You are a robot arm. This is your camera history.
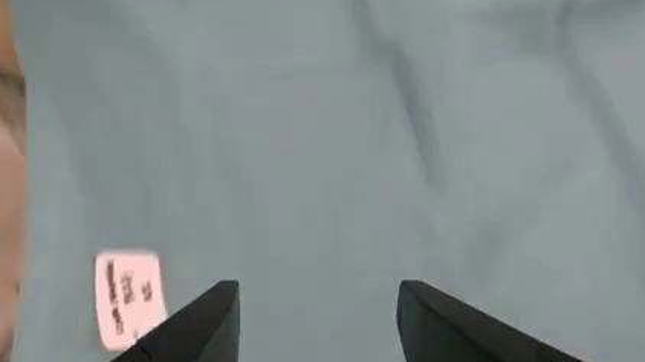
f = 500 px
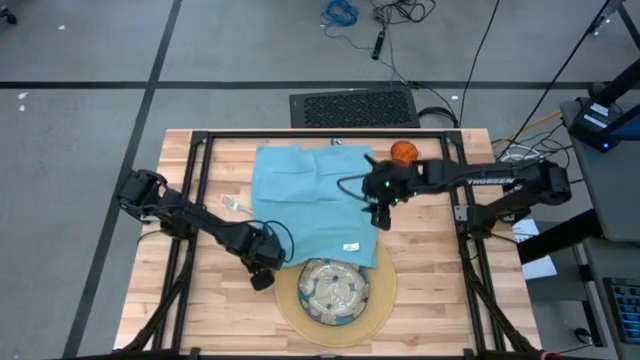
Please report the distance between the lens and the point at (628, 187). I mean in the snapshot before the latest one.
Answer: 27.7 cm
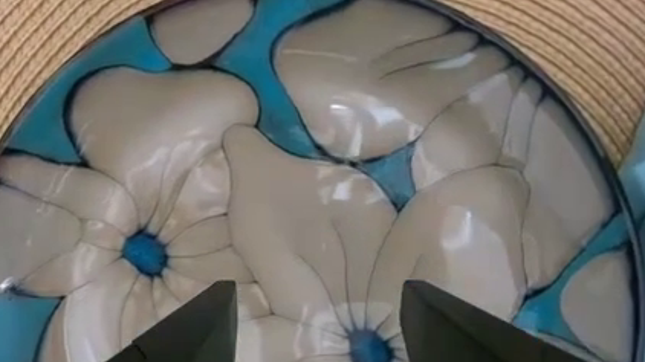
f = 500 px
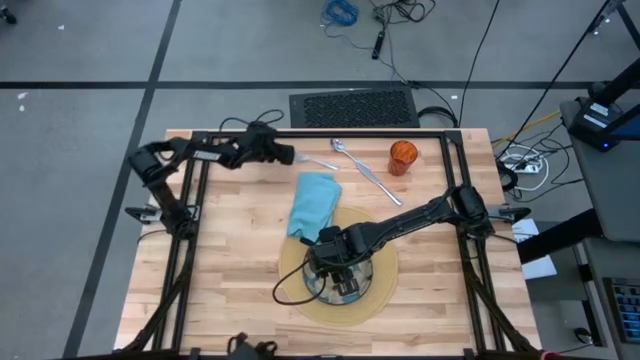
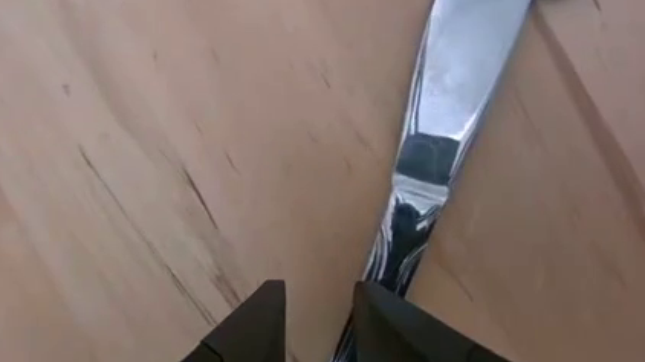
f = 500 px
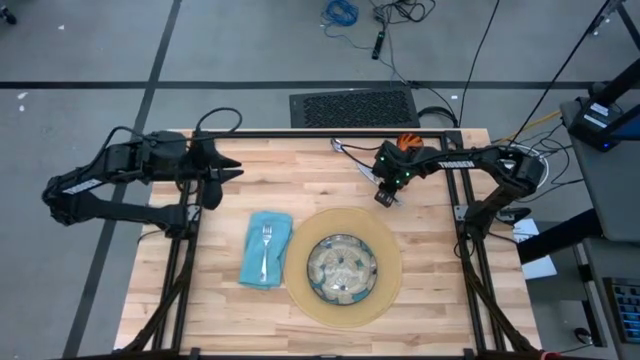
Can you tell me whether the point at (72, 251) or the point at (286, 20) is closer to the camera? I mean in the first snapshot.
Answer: the point at (72, 251)
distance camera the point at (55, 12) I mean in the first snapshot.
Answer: 31.3 cm
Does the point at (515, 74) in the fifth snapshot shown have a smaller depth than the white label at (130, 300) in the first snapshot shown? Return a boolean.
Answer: true
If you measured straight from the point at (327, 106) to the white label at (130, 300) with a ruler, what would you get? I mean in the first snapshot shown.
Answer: 15.5 cm
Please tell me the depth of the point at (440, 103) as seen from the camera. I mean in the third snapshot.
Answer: 16.3 cm
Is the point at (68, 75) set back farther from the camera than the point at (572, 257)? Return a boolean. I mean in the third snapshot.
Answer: false
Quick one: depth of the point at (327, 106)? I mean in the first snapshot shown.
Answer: 29.2 cm
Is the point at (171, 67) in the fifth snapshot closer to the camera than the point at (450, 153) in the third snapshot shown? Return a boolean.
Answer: true
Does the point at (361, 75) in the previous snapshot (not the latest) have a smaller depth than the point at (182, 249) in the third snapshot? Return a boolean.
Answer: true
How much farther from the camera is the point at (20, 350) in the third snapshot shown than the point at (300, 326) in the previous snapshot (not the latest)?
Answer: 2.9 cm
